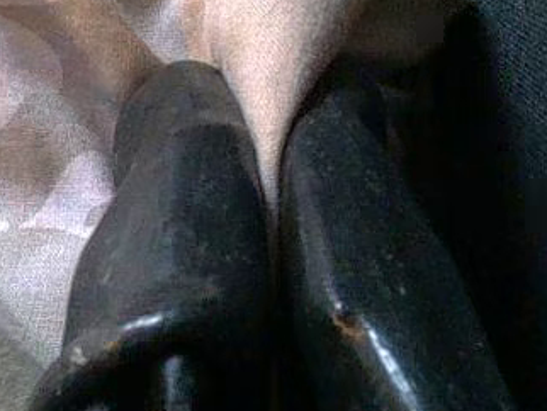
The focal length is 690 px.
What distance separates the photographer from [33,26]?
91 millimetres

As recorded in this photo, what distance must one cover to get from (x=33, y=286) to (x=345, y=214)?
0.04m

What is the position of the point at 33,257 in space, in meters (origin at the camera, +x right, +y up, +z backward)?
(-0.028, -0.006, -0.080)

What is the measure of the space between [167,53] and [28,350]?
4.4cm

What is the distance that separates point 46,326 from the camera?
0.07 meters

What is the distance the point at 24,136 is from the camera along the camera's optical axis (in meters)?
0.09

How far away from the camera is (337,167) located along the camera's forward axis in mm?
64

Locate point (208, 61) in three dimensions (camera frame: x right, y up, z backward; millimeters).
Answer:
(-8, 18, -86)

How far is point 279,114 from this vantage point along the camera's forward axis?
0.07 metres

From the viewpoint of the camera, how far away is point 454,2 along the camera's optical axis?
0.11 metres

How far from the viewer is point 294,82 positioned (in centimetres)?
7.2

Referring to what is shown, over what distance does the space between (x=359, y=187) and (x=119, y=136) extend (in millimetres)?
30

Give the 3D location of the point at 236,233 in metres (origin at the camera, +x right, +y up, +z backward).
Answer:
(-0.003, -0.002, -0.060)

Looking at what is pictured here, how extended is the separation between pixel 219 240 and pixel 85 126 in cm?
3.9

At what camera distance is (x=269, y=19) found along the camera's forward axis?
7.6 cm

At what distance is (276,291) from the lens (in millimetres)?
62
